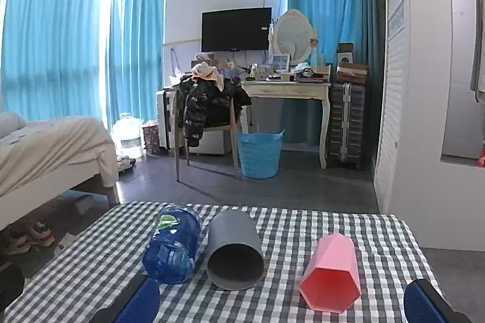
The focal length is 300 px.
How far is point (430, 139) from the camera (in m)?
1.109
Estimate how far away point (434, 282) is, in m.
0.350
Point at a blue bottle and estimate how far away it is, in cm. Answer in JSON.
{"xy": [170, 250], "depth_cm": 32.8}
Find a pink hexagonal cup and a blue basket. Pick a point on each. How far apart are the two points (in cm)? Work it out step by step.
Pink hexagonal cup: at (329, 287), depth: about 30.2 cm
Blue basket: at (258, 149), depth: about 208.3 cm
Difference across the image: about 46.8 cm
Depth difference = 208.3 - 30.2 = 178.1 cm
Distance = sqrt(difference across the image^2 + depth difference^2) = sqrt(46.8^2 + 178.1^2) = 184.1 cm
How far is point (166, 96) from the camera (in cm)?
255.5
